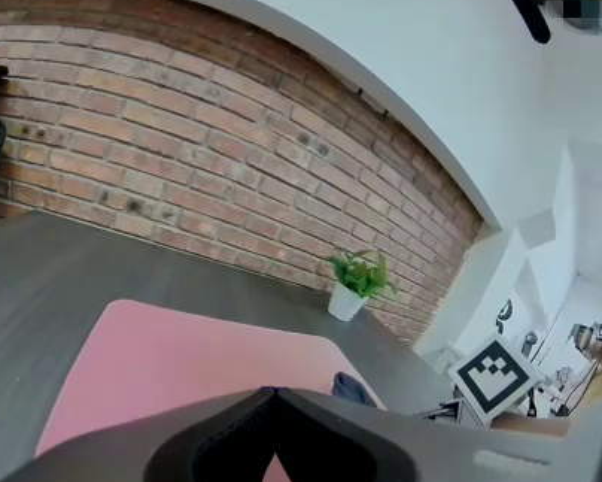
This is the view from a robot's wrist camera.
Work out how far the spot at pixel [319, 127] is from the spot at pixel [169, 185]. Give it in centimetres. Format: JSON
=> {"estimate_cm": 47.1}
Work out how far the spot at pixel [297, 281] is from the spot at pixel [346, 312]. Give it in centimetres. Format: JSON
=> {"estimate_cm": 21.9}
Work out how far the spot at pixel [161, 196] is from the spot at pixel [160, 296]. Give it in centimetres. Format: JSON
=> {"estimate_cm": 33.1}
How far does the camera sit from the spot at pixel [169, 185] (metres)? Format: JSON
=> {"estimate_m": 0.553}
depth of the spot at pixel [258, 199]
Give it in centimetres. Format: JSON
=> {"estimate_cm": 66.1}
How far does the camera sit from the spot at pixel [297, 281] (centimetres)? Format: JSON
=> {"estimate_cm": 78.1}
